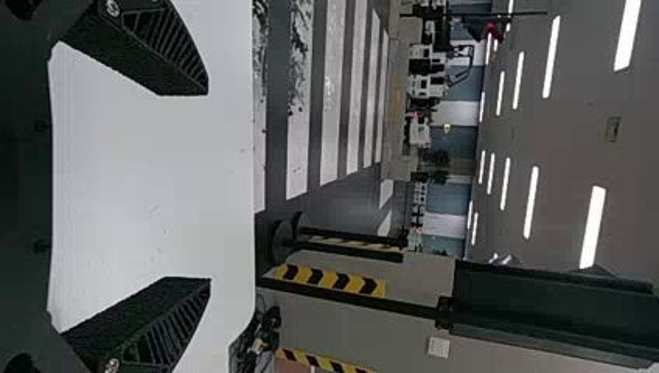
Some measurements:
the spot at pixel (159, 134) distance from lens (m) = 0.4
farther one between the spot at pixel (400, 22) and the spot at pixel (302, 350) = spot at pixel (400, 22)
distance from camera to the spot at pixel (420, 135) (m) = 8.9
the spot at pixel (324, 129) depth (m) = 3.2
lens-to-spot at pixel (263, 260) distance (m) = 2.3
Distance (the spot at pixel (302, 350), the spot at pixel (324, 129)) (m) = 1.9
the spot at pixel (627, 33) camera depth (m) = 3.2
